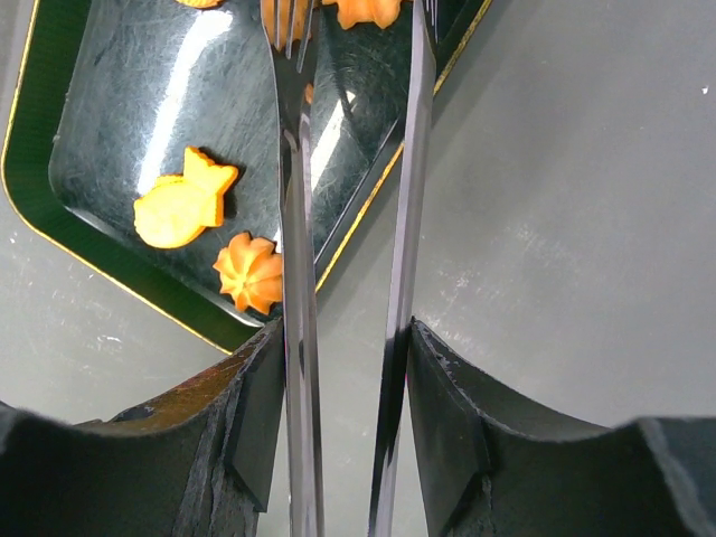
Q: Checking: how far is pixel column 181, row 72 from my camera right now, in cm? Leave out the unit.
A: 21.8
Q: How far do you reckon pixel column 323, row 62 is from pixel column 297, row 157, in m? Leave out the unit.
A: 0.086
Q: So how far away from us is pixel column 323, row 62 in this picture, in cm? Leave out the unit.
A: 20.3
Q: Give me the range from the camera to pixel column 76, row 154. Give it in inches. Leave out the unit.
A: 9.7
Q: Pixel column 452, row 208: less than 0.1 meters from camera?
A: No.
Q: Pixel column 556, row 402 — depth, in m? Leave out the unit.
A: 0.237
